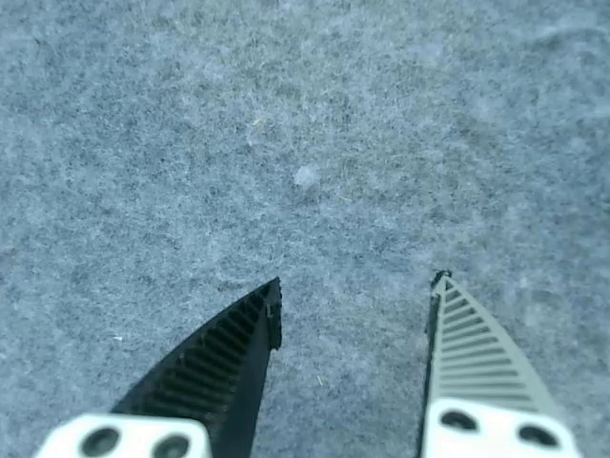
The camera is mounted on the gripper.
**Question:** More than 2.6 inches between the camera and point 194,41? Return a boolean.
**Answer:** true

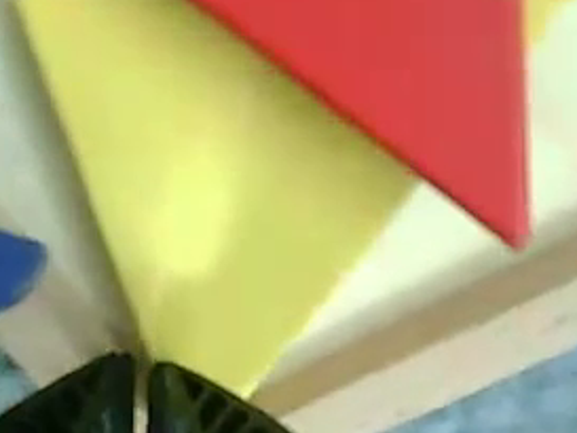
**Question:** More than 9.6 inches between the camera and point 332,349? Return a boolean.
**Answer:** false

